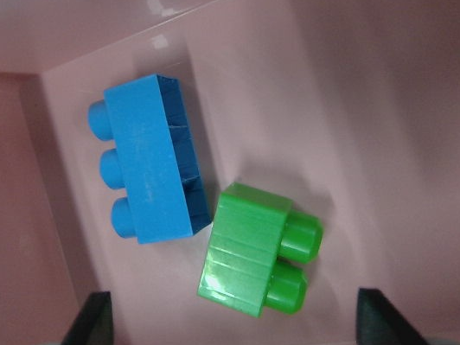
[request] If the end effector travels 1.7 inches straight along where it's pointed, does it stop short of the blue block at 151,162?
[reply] Yes
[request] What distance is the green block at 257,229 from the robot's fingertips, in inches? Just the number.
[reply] 2.4
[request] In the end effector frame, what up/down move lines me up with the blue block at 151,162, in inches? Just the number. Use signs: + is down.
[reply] -1.7
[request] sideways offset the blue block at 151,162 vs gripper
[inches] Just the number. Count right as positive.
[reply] -1.6
